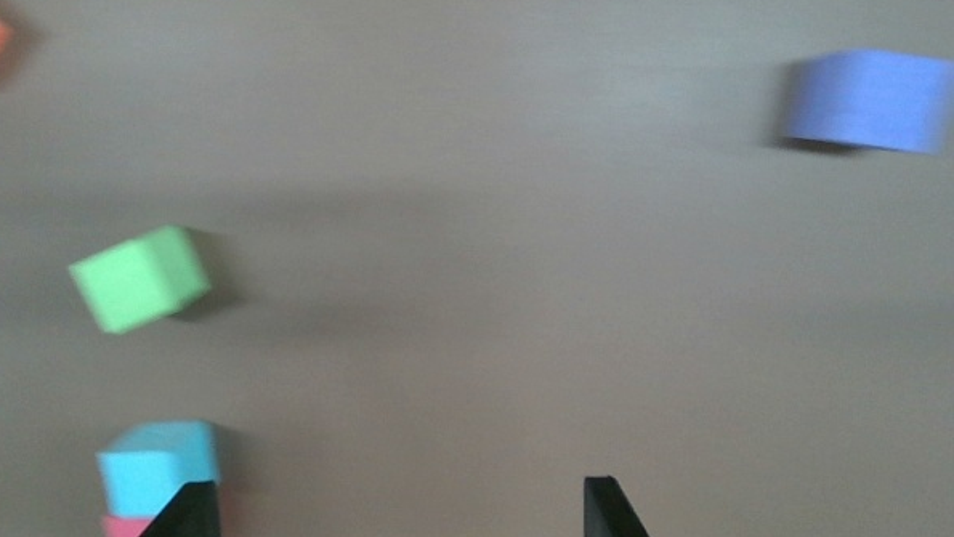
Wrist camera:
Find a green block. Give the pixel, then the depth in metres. x=141, y=279, 0.470 metres
